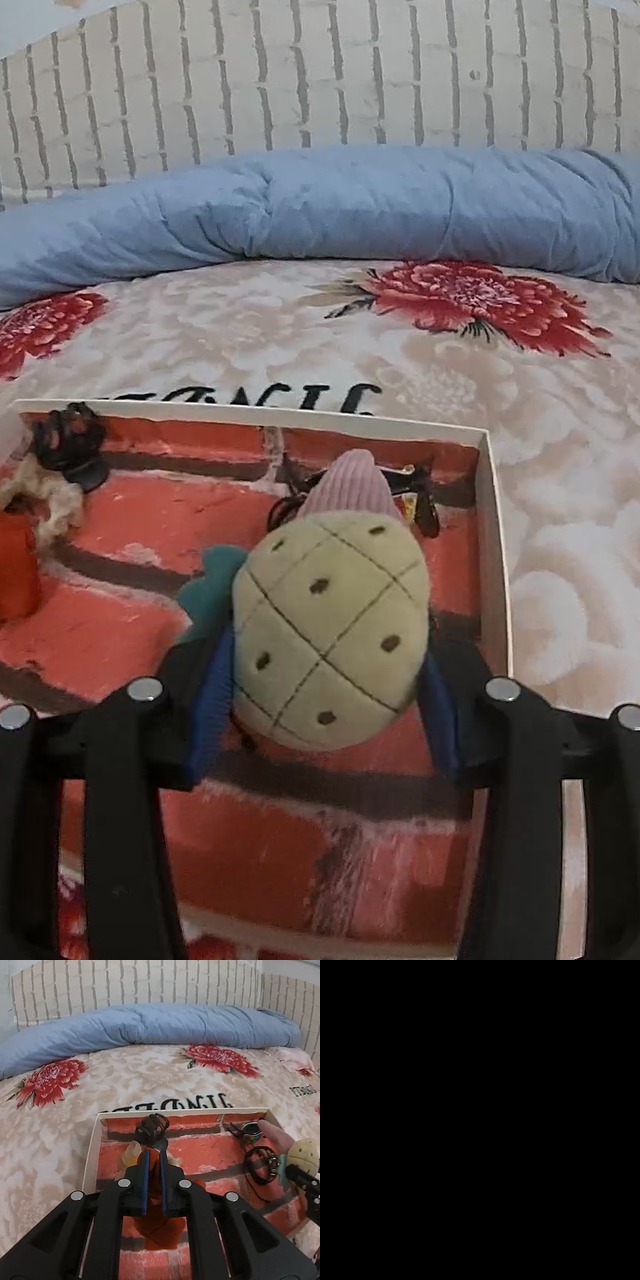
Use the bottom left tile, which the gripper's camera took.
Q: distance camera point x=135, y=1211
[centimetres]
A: 6.2 centimetres
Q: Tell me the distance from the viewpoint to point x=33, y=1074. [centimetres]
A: 39.3 centimetres
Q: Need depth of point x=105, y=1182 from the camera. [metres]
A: 0.180 metres
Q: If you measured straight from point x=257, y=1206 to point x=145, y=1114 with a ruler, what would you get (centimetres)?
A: 22.2 centimetres
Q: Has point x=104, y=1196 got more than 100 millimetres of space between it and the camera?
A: Nope
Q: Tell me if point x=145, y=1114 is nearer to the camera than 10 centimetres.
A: Nope
